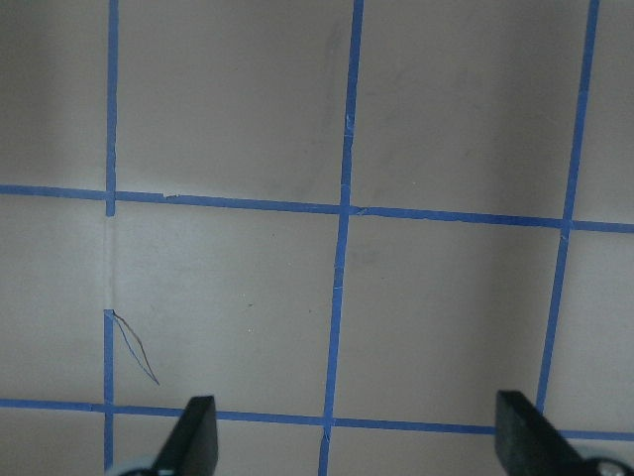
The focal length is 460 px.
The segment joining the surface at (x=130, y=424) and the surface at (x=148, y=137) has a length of 32 centimetres.
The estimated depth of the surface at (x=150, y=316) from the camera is 50 centimetres.
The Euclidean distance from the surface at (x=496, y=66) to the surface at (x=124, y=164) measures 40 centimetres.
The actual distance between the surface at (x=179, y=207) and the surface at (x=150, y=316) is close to 13 centimetres.
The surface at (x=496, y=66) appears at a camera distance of 47 centimetres.
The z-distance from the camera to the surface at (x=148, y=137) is 48 centimetres.
